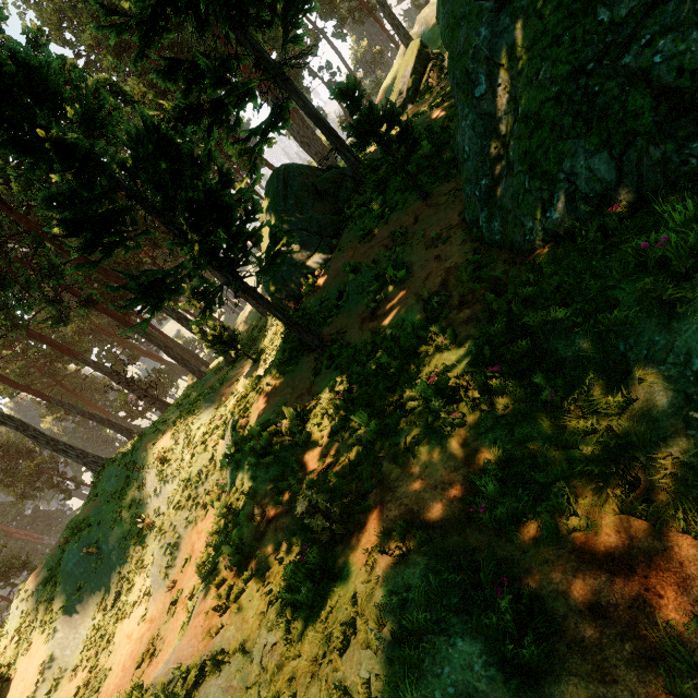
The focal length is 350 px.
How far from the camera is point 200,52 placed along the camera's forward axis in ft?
41.0

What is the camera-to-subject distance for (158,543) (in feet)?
42.8

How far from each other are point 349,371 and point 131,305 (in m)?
5.15

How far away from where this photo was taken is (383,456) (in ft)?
17.7

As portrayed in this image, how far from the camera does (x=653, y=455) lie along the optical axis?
2.82 m

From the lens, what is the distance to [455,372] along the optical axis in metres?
5.49

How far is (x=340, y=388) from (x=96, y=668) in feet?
54.3

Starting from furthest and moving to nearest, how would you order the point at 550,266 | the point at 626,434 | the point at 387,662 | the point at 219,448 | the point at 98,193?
the point at 219,448, the point at 98,193, the point at 550,266, the point at 626,434, the point at 387,662

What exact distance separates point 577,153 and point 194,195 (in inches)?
245

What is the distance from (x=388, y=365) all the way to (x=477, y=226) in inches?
137

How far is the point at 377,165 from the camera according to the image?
29.3ft

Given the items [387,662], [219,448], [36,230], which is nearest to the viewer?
[387,662]

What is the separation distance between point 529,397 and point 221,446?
12513 millimetres

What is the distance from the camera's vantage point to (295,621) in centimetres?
438

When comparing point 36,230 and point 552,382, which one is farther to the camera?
point 36,230

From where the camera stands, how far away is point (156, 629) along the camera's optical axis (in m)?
11.1

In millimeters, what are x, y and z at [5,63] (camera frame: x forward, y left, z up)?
(6137, 6031, 5015)

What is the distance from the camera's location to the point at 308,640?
160 inches

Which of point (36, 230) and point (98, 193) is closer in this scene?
point (98, 193)

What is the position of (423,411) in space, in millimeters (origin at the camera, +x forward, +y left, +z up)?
(5426, -1161, -975)

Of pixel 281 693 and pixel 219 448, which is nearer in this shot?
pixel 281 693

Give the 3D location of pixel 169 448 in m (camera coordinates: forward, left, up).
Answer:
(18.27, 9.39, -5.22)

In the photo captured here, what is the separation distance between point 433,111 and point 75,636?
27.7m
